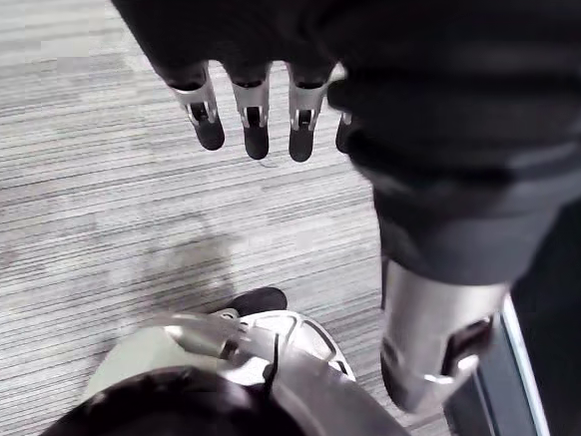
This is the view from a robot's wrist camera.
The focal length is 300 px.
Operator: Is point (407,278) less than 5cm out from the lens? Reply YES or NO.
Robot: NO
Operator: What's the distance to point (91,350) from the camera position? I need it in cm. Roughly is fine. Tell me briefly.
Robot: The camera is separated from point (91,350) by 51cm.
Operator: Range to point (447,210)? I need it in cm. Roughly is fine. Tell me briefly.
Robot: Seen from the camera, point (447,210) lies at a depth of 6cm.
